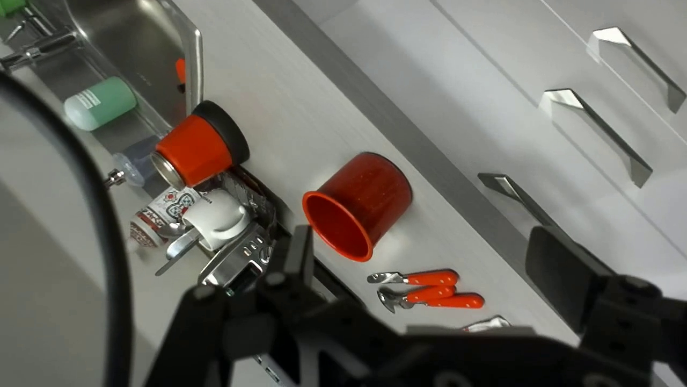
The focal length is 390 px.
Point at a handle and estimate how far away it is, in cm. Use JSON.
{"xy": [518, 196], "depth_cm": 43.5}
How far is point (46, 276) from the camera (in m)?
0.858
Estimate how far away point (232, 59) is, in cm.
49.3
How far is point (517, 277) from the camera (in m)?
0.393
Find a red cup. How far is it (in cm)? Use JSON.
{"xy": [364, 199], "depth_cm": 37.7}
